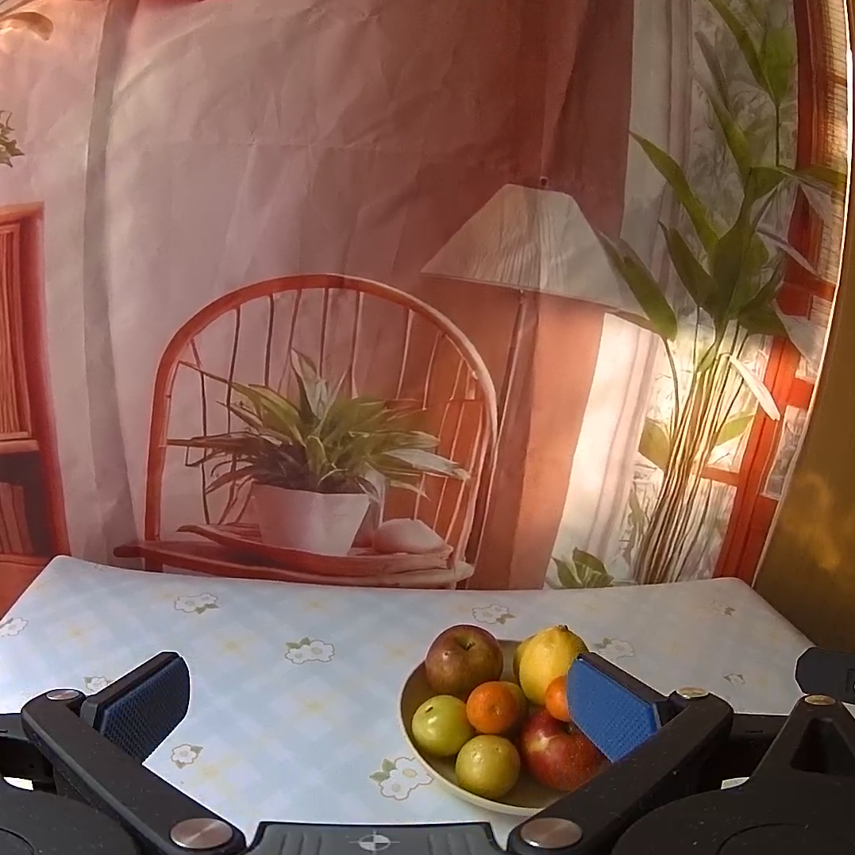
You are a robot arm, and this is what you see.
Would you say the green fruit seen at (437, 728) is wider than 4 in? (Y/N)
Answer: N
Not the pixel distance, the real one: how far is the green fruit seen at (437, 728) from the beige plate seen at (526, 799)? In inches, please. A rough figure will do. Reply in plain English.
Answer: 3 in
